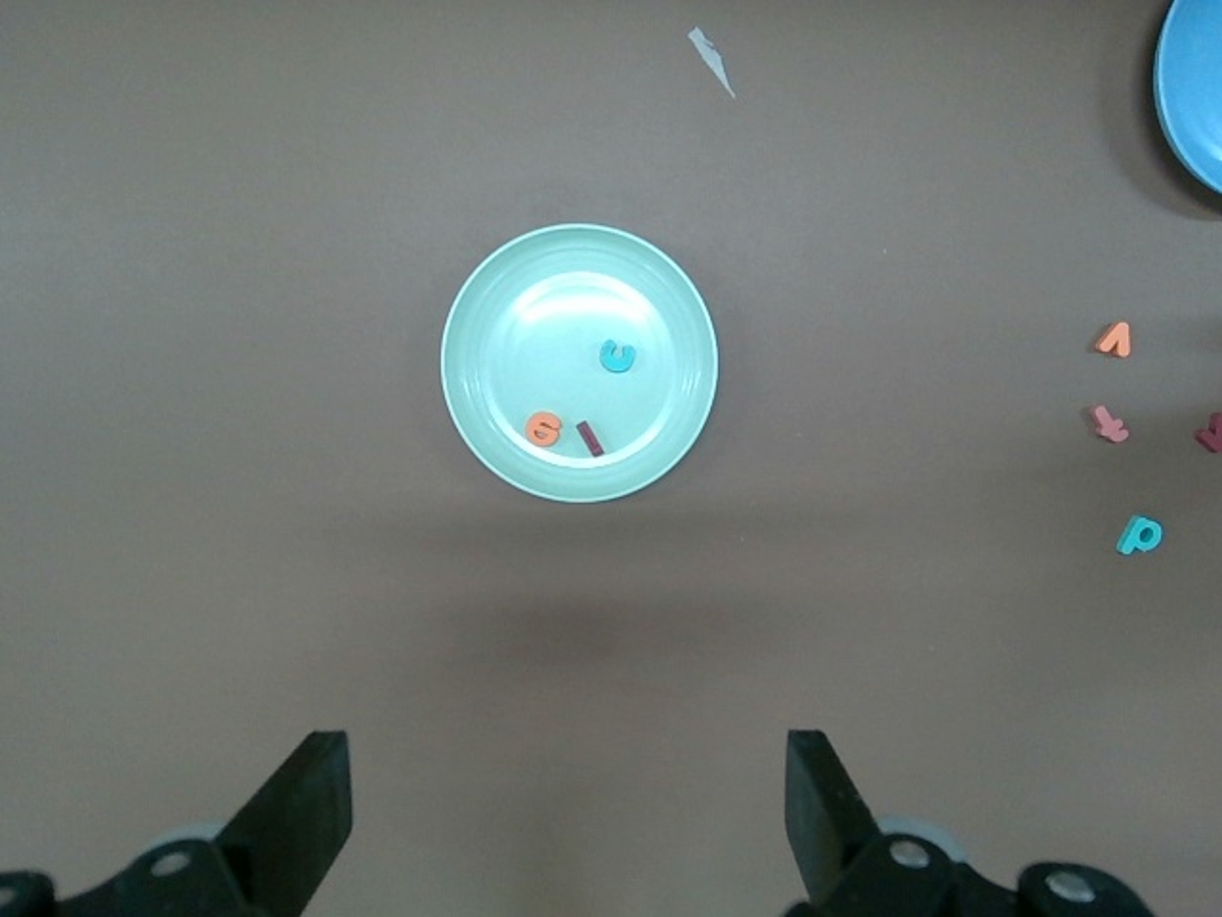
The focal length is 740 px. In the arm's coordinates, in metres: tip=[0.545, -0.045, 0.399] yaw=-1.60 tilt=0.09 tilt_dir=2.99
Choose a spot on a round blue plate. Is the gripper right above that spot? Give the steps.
Round blue plate: at (562, 291)
Spot straight below the gripper: (608, 456)
Error right in the image ~ -0.032 m
Error up in the image ~ 0.121 m
Image right, in the arm's axes = (cos(yaw), sin(yaw)) = (cos(-1.60), sin(-1.60)) = (-0.029, -1.000)
Image up, in the arm's axes = (-sin(yaw), cos(yaw)) = (1.000, -0.029)
Move = error right * image right + error up * image up = -0.032 * (-0.029, -1.000) + 0.121 * (1.000, -0.029) = (0.122, 0.028) m
New position = tip + move = (0.545, -0.045) + (0.122, 0.028) = (0.667, -0.017) m
Length of the move = sqrt(0.122**2 + 0.028**2) = 0.125 m
Lined up (within 0.02 m)? 0.125 >= 0.02, so no
